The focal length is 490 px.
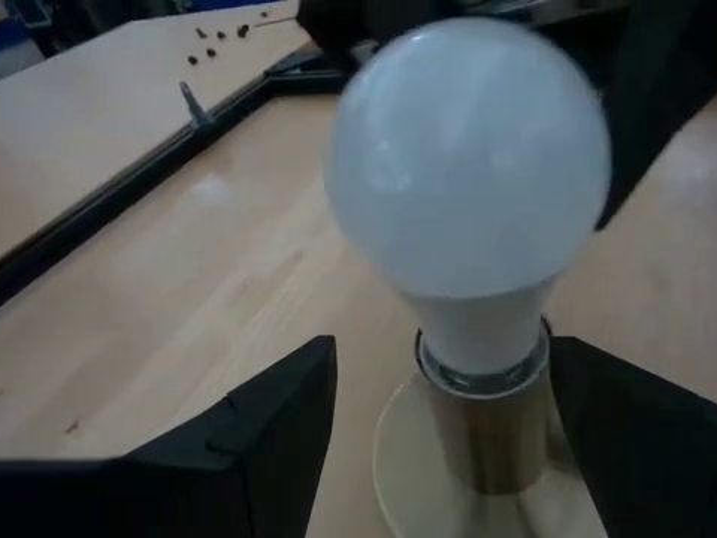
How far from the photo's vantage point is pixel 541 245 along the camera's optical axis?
8.8 cm

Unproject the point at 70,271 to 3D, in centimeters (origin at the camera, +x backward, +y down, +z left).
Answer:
(-39.1, 0.2, 22.1)

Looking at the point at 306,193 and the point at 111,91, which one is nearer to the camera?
the point at 306,193

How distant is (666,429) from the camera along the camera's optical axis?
0.064 m

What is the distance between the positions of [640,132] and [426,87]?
6.5 cm

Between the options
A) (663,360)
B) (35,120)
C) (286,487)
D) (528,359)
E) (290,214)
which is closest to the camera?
(286,487)

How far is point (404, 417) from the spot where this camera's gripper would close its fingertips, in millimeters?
119

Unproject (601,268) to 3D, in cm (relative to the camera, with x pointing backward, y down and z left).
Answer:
(-25.1, 0.0, -13.2)

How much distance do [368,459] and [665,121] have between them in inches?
6.59

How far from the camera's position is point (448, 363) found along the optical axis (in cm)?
13.2

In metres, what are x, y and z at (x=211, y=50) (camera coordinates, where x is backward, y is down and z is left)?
(-0.817, -0.360, 0.240)

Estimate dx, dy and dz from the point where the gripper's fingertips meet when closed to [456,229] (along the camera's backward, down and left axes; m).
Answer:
(0.020, -0.027, 0.001)

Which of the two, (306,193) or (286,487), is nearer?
(286,487)

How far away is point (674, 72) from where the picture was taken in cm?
11.5

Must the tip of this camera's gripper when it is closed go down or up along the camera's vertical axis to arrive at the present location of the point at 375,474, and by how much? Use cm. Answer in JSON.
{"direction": "down", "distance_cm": 6.6}

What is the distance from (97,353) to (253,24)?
2.536 ft

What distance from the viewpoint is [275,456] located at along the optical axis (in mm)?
69

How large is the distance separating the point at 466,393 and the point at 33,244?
40.2 cm

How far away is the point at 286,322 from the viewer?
11.22 inches

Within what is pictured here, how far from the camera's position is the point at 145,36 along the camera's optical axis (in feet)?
3.476

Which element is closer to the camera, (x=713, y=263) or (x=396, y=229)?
(x=396, y=229)

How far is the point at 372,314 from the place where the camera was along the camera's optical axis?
0.271m

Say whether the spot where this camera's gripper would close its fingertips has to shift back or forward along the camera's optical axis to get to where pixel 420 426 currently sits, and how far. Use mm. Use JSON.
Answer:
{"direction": "forward", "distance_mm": 103}

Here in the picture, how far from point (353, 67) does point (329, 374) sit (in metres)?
0.159

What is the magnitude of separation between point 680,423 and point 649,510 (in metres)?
0.016

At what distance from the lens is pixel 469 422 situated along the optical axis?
0.477ft

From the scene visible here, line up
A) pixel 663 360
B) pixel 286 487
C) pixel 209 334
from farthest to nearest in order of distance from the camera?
pixel 209 334 → pixel 663 360 → pixel 286 487
